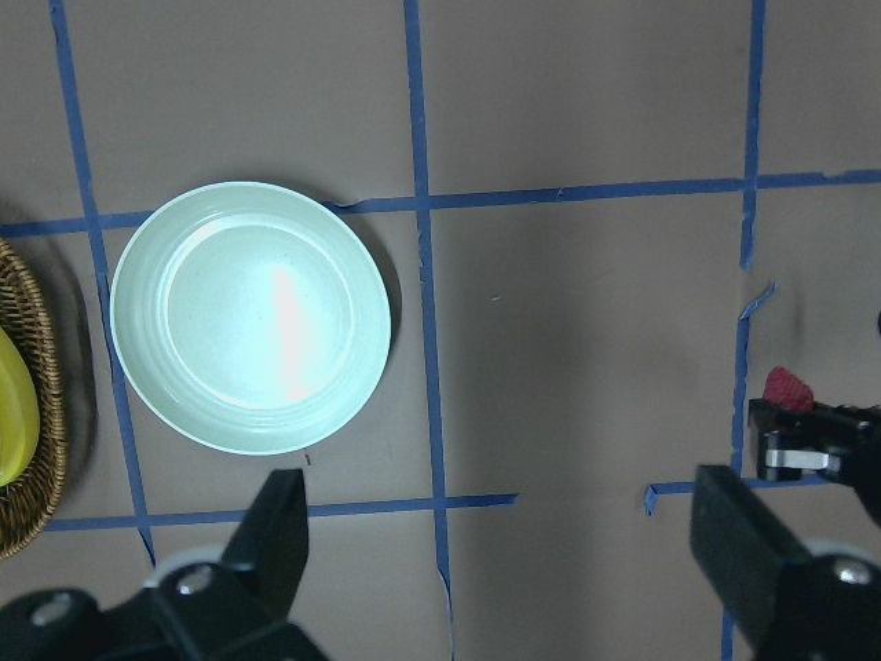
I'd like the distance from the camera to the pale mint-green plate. 18.7 inches
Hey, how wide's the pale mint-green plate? 7.8 inches
